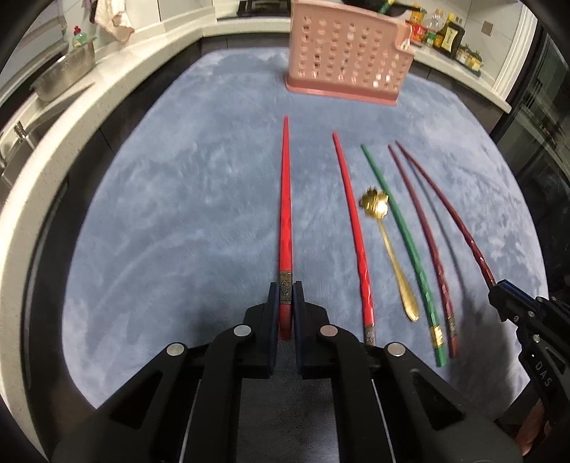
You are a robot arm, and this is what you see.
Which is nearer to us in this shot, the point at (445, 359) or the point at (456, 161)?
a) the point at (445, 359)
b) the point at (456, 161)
a
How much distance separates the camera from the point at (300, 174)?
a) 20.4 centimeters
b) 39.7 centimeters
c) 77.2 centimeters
a
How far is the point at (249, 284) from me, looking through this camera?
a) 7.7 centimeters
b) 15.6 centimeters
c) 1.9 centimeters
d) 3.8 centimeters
b
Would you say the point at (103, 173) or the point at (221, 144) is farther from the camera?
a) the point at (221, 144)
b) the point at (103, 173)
b
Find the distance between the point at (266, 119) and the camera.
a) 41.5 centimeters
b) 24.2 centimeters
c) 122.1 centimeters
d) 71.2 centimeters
b
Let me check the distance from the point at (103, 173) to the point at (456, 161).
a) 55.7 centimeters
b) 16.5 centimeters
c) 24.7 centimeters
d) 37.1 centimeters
a
